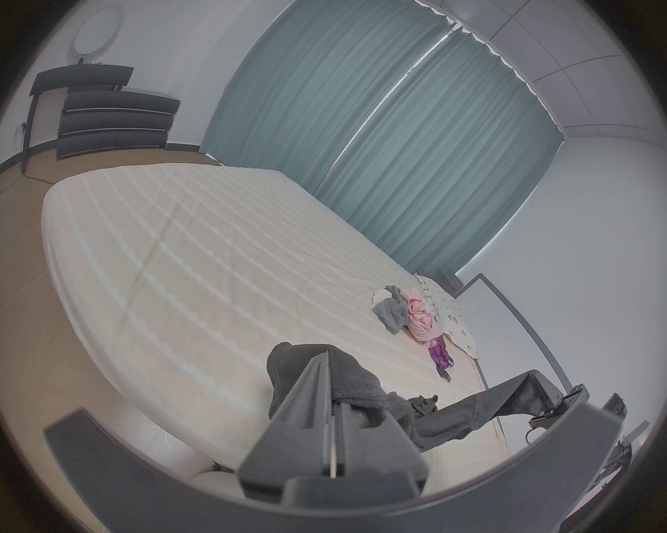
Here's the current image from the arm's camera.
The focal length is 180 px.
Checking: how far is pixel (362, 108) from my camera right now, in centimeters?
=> 126.3 cm
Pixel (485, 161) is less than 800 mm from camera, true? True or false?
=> False
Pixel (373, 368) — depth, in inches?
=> 17.5 in
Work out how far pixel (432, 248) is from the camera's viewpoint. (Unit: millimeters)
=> 1704 mm
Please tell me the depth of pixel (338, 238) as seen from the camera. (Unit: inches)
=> 39.9 in
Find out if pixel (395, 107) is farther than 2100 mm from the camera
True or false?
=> False
